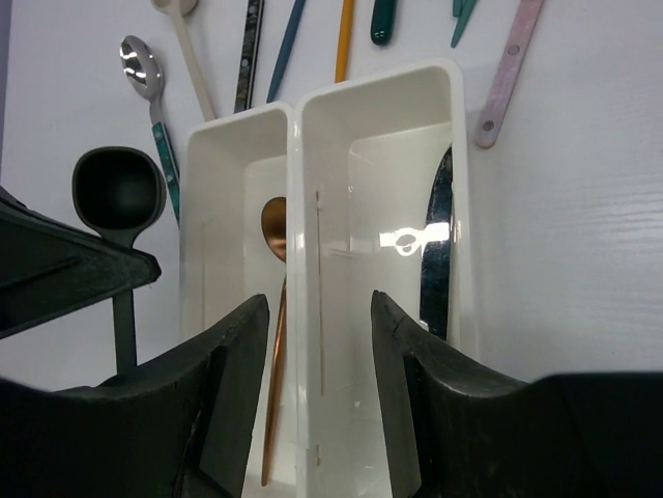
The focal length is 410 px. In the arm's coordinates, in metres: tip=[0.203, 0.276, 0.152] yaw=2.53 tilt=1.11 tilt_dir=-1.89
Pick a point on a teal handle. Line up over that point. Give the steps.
Teal handle: at (164, 158)
Spot straight below the gripper: (425, 309)
Error right in the picture ≈ -0.236 m
Error up in the picture ≈ 0.141 m
Picture right, in the arm's axes = (cos(yaw), sin(yaw)) = (cos(2.53), sin(2.53)) = (-0.819, 0.574)
Picture up, in the arm's axes = (-sin(yaw), cos(yaw)) = (-0.574, -0.819)
Move = error right × picture right + error up × picture up = -0.236 × (-0.819, 0.574) + 0.141 × (-0.574, -0.819) = (0.112, -0.251) m
Target = tip + move = (0.203, 0.276) + (0.112, -0.251) = (0.315, 0.025) m
Distance to move = √(0.112² + (-0.251)²) = 0.275 m
Lined up already (within 0.02 m)? 0.275 ≥ 0.02, so no
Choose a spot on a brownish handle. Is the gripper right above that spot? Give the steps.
Brownish handle: at (275, 399)
Spot straight below the gripper: (425, 309)
Error right in the picture ≈ -0.116 m
Error up in the picture ≈ -0.064 m
Picture right, in the arm's axes = (cos(yaw), sin(yaw)) = (cos(2.53), sin(2.53)) = (-0.819, 0.574)
Picture up, in the arm's axes = (-sin(yaw), cos(yaw)) = (-0.574, -0.819)
Move = error right × picture right + error up × picture up = -0.116 × (-0.819, 0.574) + (-0.064) × (-0.574, -0.819) = (0.132, -0.014) m
Target = tip + move = (0.203, 0.276) + (0.132, -0.014) = (0.335, 0.262) m
Distance to move = √(0.132² + (-0.014)²) = 0.133 m
Lined up (within 0.02 m)? 0.133 ≥ 0.02, so no
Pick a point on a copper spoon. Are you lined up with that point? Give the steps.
Copper spoon: at (272, 220)
Spot straight below the gripper: (425, 309)
Error right in the picture ≈ -0.101 m
Error up in the picture ≈ 0.064 m
Picture right, in the arm's axes = (cos(yaw), sin(yaw)) = (cos(2.53), sin(2.53)) = (-0.819, 0.574)
Picture up, in the arm's axes = (-sin(yaw), cos(yaw)) = (-0.574, -0.819)
Move = error right × picture right + error up × picture up = -0.101 × (-0.819, 0.574) + 0.064 × (-0.574, -0.819) = (0.046, -0.110) m
Target = tip + move = (0.203, 0.276) + (0.046, -0.110) = (0.249, 0.166) m
Distance to move = √(0.046² + (-0.110)²) = 0.119 m
Lined up (within 0.02 m)? 0.119 ≥ 0.02, so no
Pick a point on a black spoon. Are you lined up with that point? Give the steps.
Black spoon: at (118, 187)
Spot straight below the gripper: (425, 309)
Error right in the picture ≈ -0.131 m
Error up in the picture ≈ 0.067 m
Picture right, in the arm's axes = (cos(yaw), sin(yaw)) = (cos(2.53), sin(2.53)) = (-0.819, 0.574)
Picture up, in the arm's axes = (-sin(yaw), cos(yaw)) = (-0.574, -0.819)
Move = error right × picture right + error up × picture up = -0.131 × (-0.819, 0.574) + 0.067 × (-0.574, -0.819) = (0.069, -0.130) m
Target = tip + move = (0.203, 0.276) + (0.069, -0.130) = (0.272, 0.146) m
Distance to move = √(0.069² + (-0.130)²) = 0.147 m
Lined up (within 0.02 m)? 0.147 ≥ 0.02, so no
